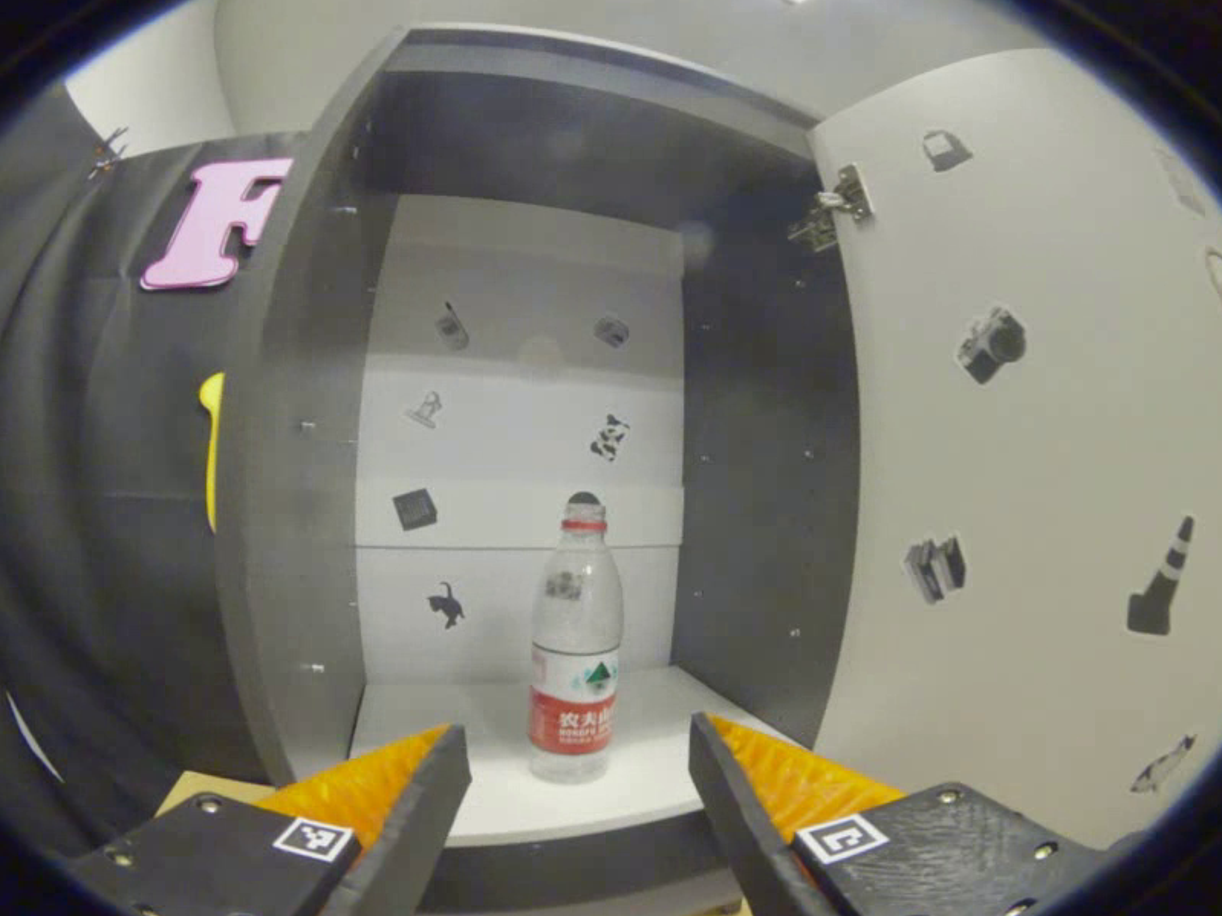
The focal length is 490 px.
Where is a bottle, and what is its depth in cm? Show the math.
Pixel: (577, 604)
Edges: (532, 635), (619, 639)
Span in the image = sqrt((619 - 532)^2 + (639 - 635)^2) = 87 px
Physical span ≈ 1.8 cm
Distance = focal length * physical span / span in the image = 490 * 1.8 / 87 = 10.1 cm
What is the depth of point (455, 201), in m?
0.15
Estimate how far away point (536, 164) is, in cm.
12.7
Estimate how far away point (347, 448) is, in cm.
13.1
